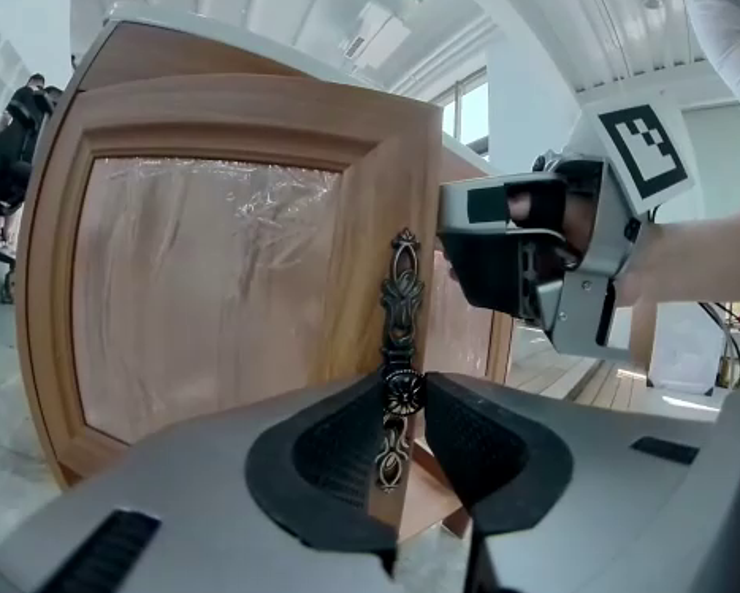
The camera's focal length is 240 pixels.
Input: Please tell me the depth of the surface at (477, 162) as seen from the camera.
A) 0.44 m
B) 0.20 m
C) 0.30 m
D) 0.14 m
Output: C)
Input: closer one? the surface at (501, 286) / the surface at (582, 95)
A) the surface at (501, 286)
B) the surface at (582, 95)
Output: A)
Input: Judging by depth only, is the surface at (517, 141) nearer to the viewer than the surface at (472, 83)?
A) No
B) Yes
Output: B)
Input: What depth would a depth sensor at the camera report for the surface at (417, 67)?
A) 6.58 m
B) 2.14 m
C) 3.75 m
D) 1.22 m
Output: C)
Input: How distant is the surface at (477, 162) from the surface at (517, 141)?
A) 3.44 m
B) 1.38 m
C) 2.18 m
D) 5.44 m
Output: A)
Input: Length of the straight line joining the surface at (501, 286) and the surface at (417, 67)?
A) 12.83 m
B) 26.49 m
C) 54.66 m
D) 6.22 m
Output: D)
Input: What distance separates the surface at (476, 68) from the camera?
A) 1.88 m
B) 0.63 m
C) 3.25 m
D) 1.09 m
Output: C)
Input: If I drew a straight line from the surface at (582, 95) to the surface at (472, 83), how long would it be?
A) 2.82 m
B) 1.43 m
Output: A)
